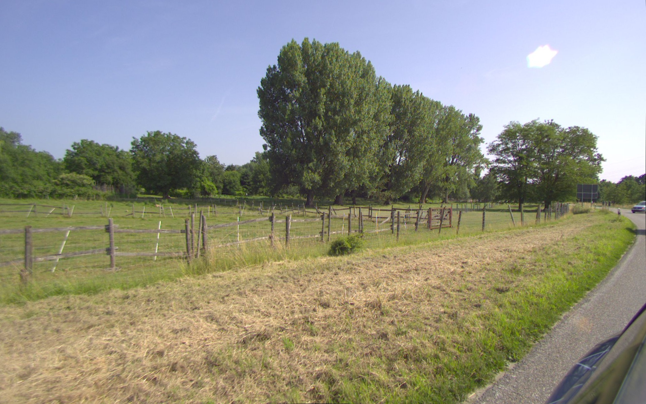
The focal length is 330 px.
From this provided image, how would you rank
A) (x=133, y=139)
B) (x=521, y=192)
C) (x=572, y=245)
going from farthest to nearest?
(x=133, y=139), (x=521, y=192), (x=572, y=245)

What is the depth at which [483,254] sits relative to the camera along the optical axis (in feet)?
28.7

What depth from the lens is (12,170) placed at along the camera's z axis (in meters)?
79.0

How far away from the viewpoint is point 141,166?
241 ft

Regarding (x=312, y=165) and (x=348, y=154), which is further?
(x=348, y=154)

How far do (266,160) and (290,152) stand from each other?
7055 millimetres

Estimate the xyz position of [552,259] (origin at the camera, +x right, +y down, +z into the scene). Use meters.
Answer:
(5.55, 1.39, 7.93)

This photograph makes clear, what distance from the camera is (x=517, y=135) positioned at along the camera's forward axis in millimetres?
68035

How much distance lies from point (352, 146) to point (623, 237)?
62.8 metres

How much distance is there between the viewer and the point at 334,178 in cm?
6152

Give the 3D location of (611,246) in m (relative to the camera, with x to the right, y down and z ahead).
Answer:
(8.47, 1.35, 9.67)

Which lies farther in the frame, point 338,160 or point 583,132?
point 583,132

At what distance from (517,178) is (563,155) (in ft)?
28.0

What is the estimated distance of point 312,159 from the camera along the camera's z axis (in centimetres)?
5914

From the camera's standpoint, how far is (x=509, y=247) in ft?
32.0

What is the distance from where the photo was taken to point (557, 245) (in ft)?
34.0

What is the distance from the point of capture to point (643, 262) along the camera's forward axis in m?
8.15

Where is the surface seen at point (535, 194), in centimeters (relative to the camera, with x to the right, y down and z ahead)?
(4224, -63, 6501)

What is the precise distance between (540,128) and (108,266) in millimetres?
75316

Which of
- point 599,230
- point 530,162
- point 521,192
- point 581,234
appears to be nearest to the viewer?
point 581,234

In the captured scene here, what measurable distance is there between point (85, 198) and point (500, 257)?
2848 inches

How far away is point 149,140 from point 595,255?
269 ft

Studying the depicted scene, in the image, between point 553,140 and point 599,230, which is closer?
point 599,230
